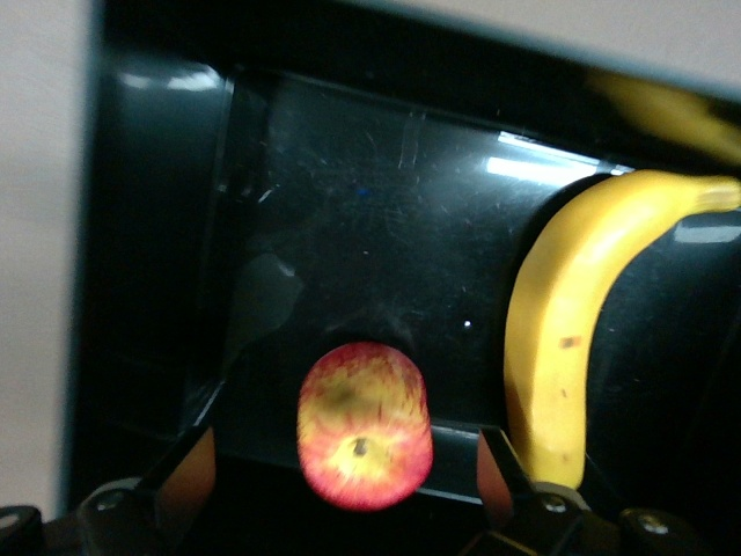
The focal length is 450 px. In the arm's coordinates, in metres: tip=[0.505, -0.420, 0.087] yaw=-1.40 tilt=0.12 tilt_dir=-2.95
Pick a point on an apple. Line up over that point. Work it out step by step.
Apple: at (366, 425)
Where the gripper would land: (349, 414)
Error right in the picture ≈ 0.006 m
Error up in the picture ≈ -0.005 m
Picture right, in the arm's axes = (cos(yaw), sin(yaw)) = (cos(-1.40), sin(-1.40)) = (0.170, -0.985)
Picture up, in the arm's axes = (-sin(yaw), cos(yaw)) = (0.985, 0.170)
Move = error right × picture right + error up × picture up = 0.006 × (0.170, -0.985) + (-0.005) × (0.985, 0.170) = (-0.004, -0.007) m
Target = tip + move = (0.505, -0.420) + (-0.004, -0.007) = (0.501, -0.427) m
Length of the move = √((-0.004)² + (-0.007)²) = 0.008 m
Lined up before moving (within 0.02 m)? 0.008 < 0.02, so yes
